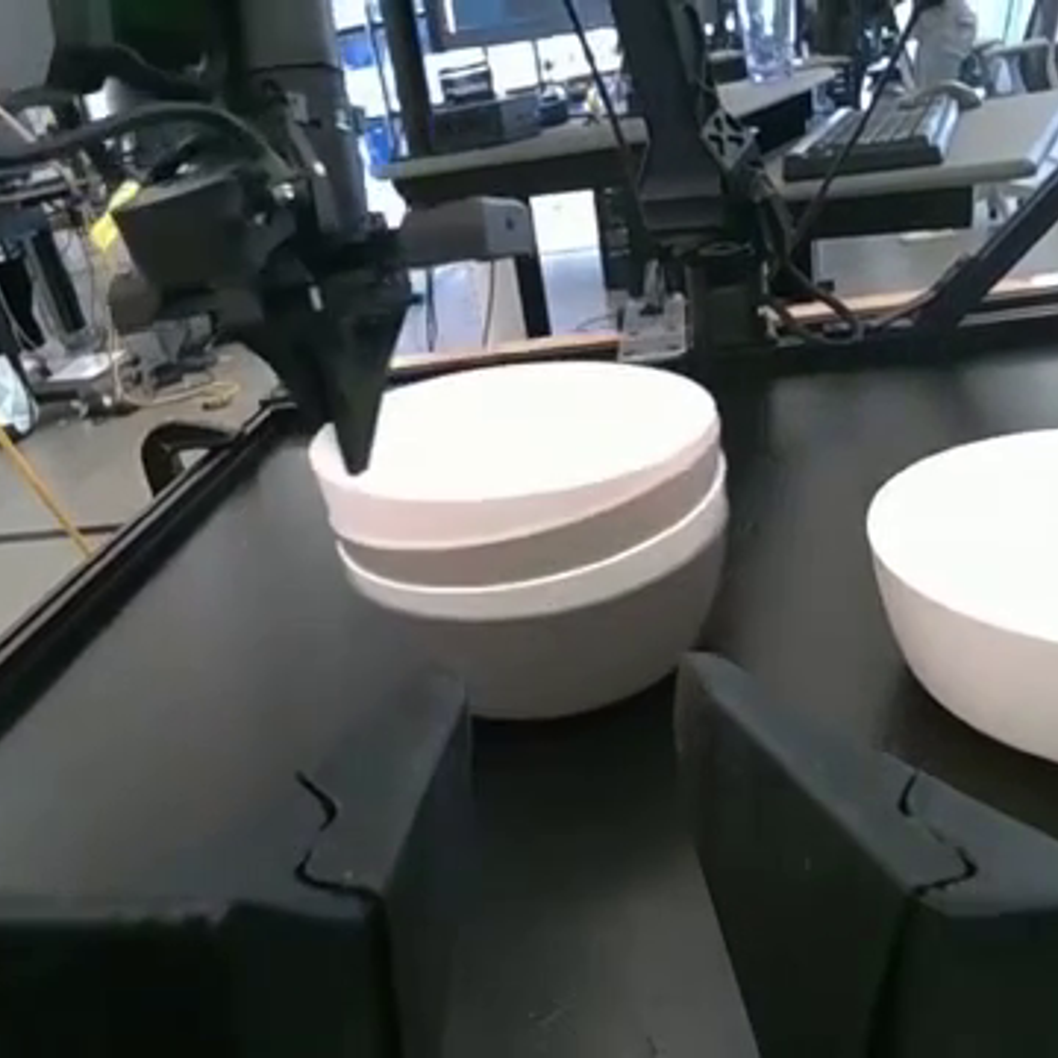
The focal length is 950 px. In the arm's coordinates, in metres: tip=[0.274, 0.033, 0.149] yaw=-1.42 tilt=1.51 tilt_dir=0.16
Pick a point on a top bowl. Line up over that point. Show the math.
Top bowl: pixel (527, 442)
Spot straight below the gripper: below the image
Error right in the image ≈ -0.007 m
Error up in the image ≈ 0.301 m
Image right, in the arm's axes = (cos(yaw), sin(yaw)) = (cos(-1.42), sin(-1.42)) = (0.150, -0.989)
Image up, in the arm's axes = (-sin(yaw), cos(yaw)) = (0.989, 0.150)
Move = error right · image right + error up · image up = -0.007 · (0.150, -0.989) + 0.301 · (0.989, 0.150) = (0.297, 0.052) m
Goal = tip + move = (0.274, 0.033) + (0.297, 0.052) = (0.571, 0.085) m
Distance to move = √(0.297² + 0.052²) = 0.302 m
Lined up to begin with (within 0.02 m)? 0.302 ≥ 0.02, so no
